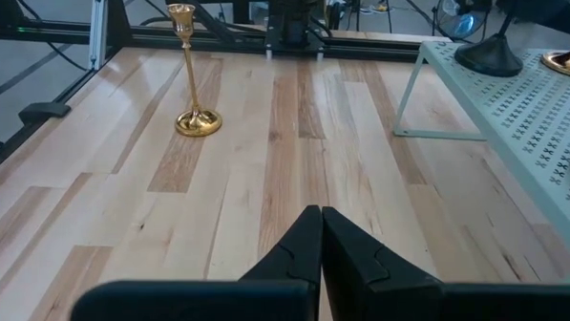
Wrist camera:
Say the depth of point (310, 203). Round it. Answer in a sentence.
I'd say 36 centimeters.
Which object lies further away from the lens, point (255, 234) or point (61, 98)? Answer in a sentence.
Point (61, 98) is further away.
What's the distance to the lone gold holder near (198, 122) from the camera position? Round it. Answer in a sentence.
I'd estimate 45 centimeters.
In this picture, how far from the camera is point (52, 71)? Round it. Answer in a sentence.
It's roughly 58 centimeters from the lens.
